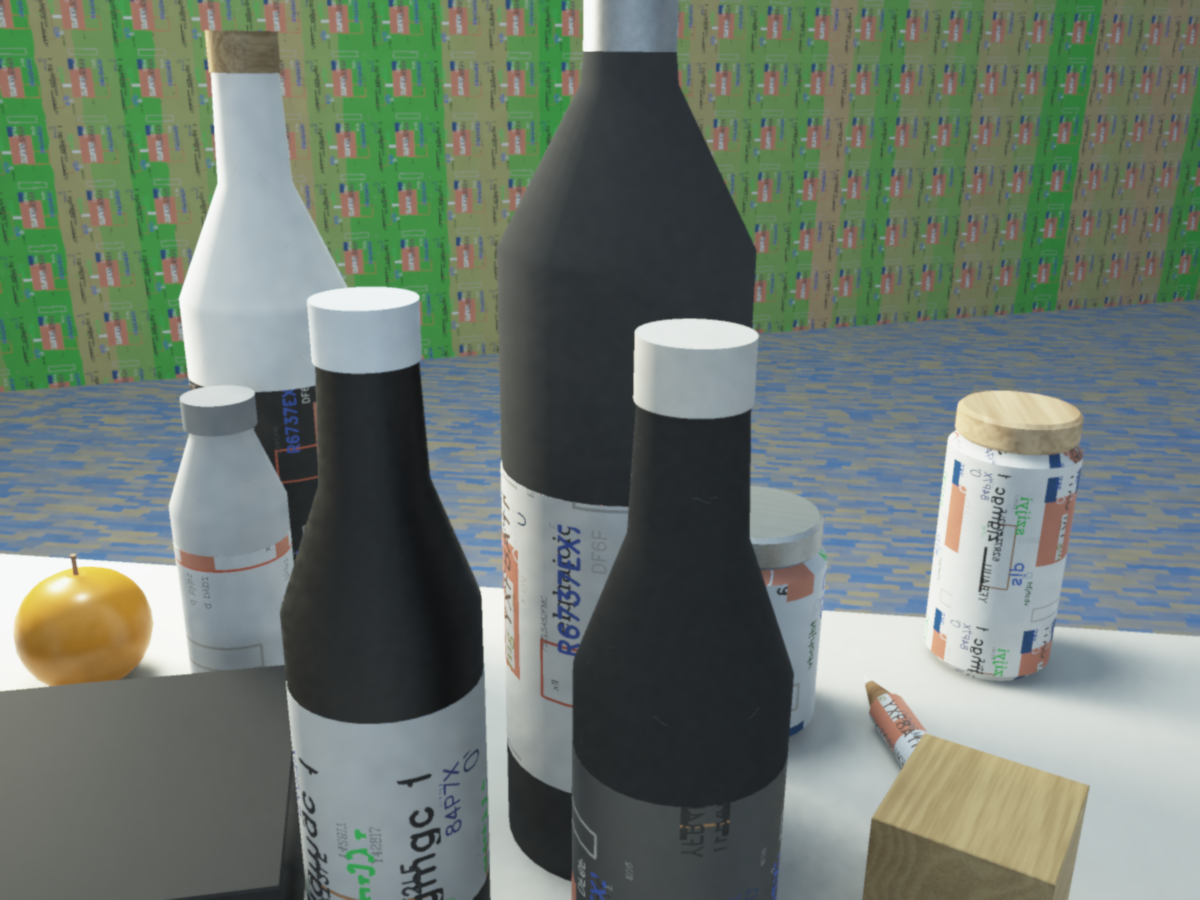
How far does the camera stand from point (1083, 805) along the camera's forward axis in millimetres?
378

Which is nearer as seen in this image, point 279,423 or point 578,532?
point 578,532

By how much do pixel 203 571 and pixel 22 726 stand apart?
0.09m

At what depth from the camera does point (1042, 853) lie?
1.159ft

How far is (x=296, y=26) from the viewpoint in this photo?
10.178 feet

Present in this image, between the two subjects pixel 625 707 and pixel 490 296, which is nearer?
pixel 625 707

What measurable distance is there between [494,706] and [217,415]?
18.8 cm

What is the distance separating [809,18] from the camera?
141.16 inches

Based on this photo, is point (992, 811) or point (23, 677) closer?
point (992, 811)

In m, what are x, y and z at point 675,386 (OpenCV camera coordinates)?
(0.018, -0.015, 0.263)

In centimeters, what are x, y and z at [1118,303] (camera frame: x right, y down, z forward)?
(203.7, -57.6, 438.6)

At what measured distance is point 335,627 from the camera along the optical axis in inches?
12.21

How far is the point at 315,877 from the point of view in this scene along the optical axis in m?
0.35

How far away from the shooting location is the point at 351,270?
3.37 m

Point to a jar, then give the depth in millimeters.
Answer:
(1003,533), 527 millimeters

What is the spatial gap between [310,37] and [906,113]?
1.98 meters

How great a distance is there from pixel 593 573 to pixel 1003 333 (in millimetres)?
3867

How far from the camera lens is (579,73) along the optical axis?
340.1 cm
